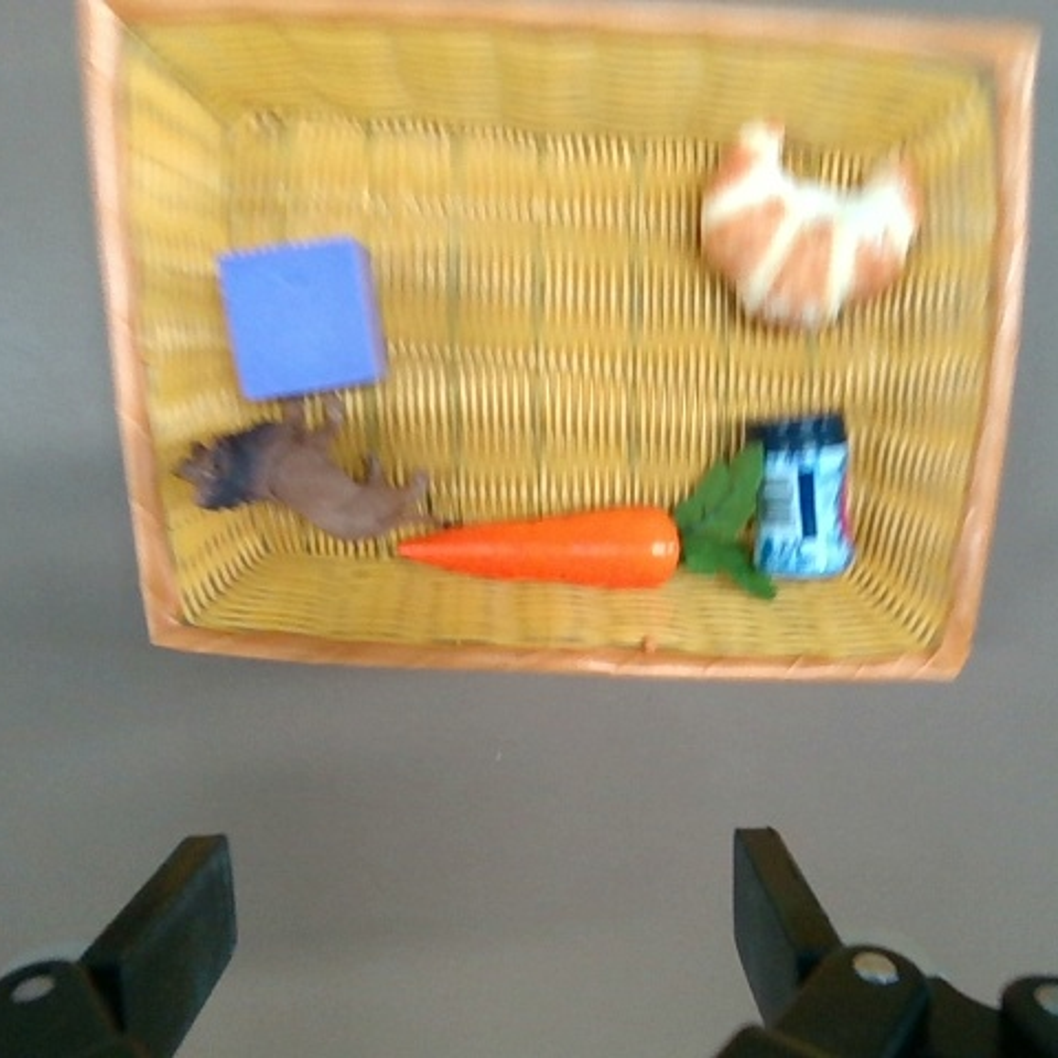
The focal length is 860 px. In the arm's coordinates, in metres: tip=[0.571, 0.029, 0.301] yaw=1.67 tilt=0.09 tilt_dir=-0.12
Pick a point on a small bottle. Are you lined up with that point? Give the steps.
Small bottle: pixel (805, 541)
Where the gripper would land: (525, 542)
Error right in the picture: about 0.136 m
Error up in the picture: about 0.003 m
Picture right, in the arm's axes = (cos(yaw), sin(yaw)) = (cos(1.67), sin(1.67)) = (-0.099, 0.995)
Picture up, in the arm's axes = (-sin(yaw), cos(yaw)) = (-0.995, -0.099)
Move = error right * picture right + error up * picture up = 0.136 * (-0.099, 0.995) + 0.003 * (-0.995, -0.099) = (-0.016, 0.135) m
Goal = tip + move = (0.571, 0.029) + (-0.016, 0.135) = (0.555, 0.164) m
Length of the move = sqrt((-0.016)^2 + 0.135^2) = 0.136 m
Lined up (within 0.02 m)? 0.136 >= 0.02, so no
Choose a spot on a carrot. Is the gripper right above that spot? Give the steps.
Carrot: pixel (622, 545)
Where the gripper would land: (525, 542)
Error right in the picture: about 0.048 m
Error up in the picture: about -0.001 m
Picture right, in the arm's axes = (cos(yaw), sin(yaw)) = (cos(1.67), sin(1.67)) = (-0.099, 0.995)
Picture up, in the arm's axes = (-sin(yaw), cos(yaw)) = (-0.995, -0.099)
Move = error right * picture right + error up * picture up = 0.048 * (-0.099, 0.995) + (-0.001) * (-0.995, -0.099) = (-0.004, 0.048) m
Goal = tip + move = (0.571, 0.029) + (-0.004, 0.048) = (0.567, 0.077) m
Length of the move = sqrt((-0.004)^2 + 0.048^2) = 0.048 m
Lined up (within 0.02 m)? 0.048 >= 0.02, so no
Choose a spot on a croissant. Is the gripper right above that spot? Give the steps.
Croissant: pixel (805, 247)
Where the gripper would land: (525, 542)
Error right in the picture: about 0.128 m
Error up in the picture: about 0.138 m
Picture right, in the arm's axes = (cos(yaw), sin(yaw)) = (cos(1.67), sin(1.67)) = (-0.099, 0.995)
Picture up, in the arm's axes = (-sin(yaw), cos(yaw)) = (-0.995, -0.099)
Move = error right * picture right + error up * picture up = 0.128 * (-0.099, 0.995) + 0.138 * (-0.995, -0.099) = (-0.150, 0.114) m
Goal = tip + move = (0.571, 0.029) + (-0.150, 0.114) = (0.421, 0.143) m
Length of the move = sqrt((-0.150)^2 + 0.114^2) = 0.188 m
Lined up (within 0.02 m)? 0.188 >= 0.02, so no
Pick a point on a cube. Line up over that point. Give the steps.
Cube: pixel (300, 298)
Where the gripper would land: (525, 542)
Error right in the picture: about -0.094 m
Error up in the picture: about 0.117 m
Picture right, in the arm's axes = (cos(yaw), sin(yaw)) = (cos(1.67), sin(1.67)) = (-0.099, 0.995)
Picture up, in the arm's axes = (-sin(yaw), cos(yaw)) = (-0.995, -0.099)
Move = error right * picture right + error up * picture up = -0.094 * (-0.099, 0.995) + 0.117 * (-0.995, -0.099) = (-0.107, -0.105) m
Goal = tip + move = (0.571, 0.029) + (-0.107, -0.105) = (0.464, -0.076) m
Length of the move = sqrt((-0.107)^2 + (-0.105)^2) = 0.150 m
Lined up to begin with (within 0.02 m)? 0.150 >= 0.02, so no
